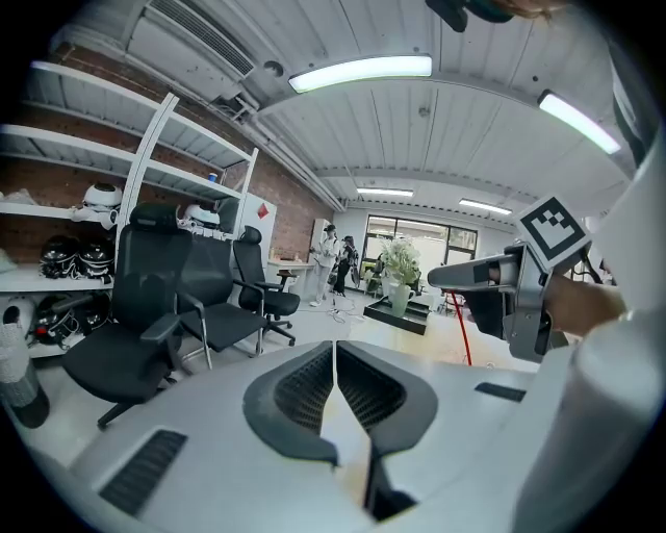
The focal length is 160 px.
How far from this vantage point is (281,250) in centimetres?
299.4

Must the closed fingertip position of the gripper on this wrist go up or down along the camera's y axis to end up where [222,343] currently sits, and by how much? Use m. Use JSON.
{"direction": "down", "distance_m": 0.366}

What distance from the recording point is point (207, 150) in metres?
1.129

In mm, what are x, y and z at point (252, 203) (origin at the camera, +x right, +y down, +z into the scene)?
(-889, -685, 1564)

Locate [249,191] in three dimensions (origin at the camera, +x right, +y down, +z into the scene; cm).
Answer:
(-125.8, -112.3, 208.0)

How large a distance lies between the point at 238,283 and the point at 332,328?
4.593 ft

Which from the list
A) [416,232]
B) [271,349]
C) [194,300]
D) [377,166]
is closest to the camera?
[194,300]

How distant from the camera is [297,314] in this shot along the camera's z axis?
2288mm

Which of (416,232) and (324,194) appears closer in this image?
(324,194)

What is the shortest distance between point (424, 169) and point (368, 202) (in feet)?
7.361

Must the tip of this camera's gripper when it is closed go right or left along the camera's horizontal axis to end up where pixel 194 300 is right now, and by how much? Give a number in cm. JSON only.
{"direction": "left", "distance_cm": 72.2}

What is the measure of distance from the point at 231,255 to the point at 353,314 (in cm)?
215.3

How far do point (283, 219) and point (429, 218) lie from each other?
153.97 inches

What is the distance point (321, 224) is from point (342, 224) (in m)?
1.153

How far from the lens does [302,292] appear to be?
294.2 cm

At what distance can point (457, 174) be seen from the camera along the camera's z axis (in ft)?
7.156

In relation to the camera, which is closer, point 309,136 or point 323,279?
point 309,136

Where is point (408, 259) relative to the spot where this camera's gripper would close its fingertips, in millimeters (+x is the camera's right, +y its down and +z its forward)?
(282, -75, 459)

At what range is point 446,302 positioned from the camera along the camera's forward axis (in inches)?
132.34

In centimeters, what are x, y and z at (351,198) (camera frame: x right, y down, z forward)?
(56.8, -207.7, 462.3)

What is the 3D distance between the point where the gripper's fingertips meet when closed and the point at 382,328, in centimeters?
41.6

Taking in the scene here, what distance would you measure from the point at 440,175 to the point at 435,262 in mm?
2472

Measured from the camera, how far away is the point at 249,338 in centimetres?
141.7

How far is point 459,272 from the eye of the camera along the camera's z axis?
0.136 metres

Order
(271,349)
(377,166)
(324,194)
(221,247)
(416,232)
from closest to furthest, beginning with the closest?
(221,247), (271,349), (377,166), (324,194), (416,232)

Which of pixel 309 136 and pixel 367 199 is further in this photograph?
pixel 367 199

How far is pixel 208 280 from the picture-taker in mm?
1011
